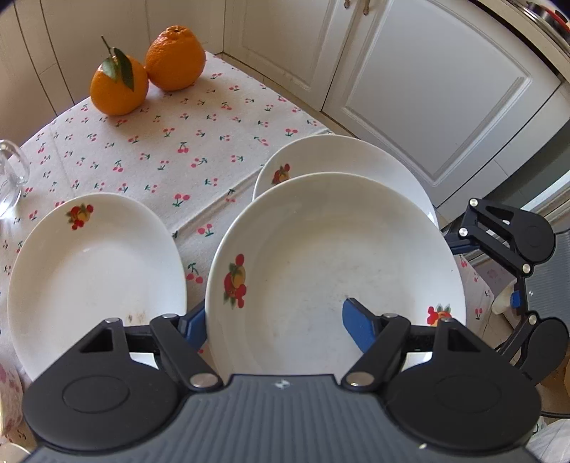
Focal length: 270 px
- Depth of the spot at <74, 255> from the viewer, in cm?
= 19.6
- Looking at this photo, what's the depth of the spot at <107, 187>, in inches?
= 9.0
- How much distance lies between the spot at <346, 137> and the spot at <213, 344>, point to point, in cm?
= 23.5
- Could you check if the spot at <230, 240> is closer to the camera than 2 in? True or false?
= False
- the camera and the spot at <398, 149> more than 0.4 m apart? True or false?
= True
